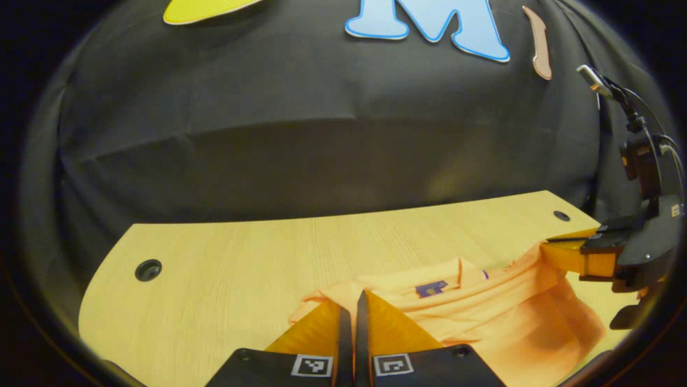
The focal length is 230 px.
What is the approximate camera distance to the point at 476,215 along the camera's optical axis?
38.0cm

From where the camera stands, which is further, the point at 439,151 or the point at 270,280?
the point at 439,151

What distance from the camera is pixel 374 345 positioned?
0.251ft

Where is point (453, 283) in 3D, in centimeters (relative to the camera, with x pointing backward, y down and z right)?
(-22.9, 12.5, 13.3)

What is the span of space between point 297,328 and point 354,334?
29 mm

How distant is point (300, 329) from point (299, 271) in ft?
0.57

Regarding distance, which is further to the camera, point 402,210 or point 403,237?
point 402,210

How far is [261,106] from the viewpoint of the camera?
0.32 metres

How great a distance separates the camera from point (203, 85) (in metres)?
0.29

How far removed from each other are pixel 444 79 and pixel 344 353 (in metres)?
0.45

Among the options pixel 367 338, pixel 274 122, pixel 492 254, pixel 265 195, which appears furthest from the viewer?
pixel 265 195

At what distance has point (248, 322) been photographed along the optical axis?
0.590ft

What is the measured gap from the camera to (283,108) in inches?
12.89

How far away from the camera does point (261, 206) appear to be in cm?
39.3

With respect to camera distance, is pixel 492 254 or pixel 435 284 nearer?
pixel 435 284

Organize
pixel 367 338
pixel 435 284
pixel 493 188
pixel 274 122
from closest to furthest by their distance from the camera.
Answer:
pixel 367 338
pixel 435 284
pixel 274 122
pixel 493 188

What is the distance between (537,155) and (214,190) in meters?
0.80

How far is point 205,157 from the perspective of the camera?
33.7 centimetres

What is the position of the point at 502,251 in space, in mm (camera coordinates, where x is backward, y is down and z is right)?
(-276, 104, 248)

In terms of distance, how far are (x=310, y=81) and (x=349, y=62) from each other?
73 millimetres

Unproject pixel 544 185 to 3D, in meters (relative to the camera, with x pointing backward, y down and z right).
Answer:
(-0.506, -0.029, 0.648)

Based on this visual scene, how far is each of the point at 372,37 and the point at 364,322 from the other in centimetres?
42.7

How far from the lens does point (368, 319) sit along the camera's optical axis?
0.333ft
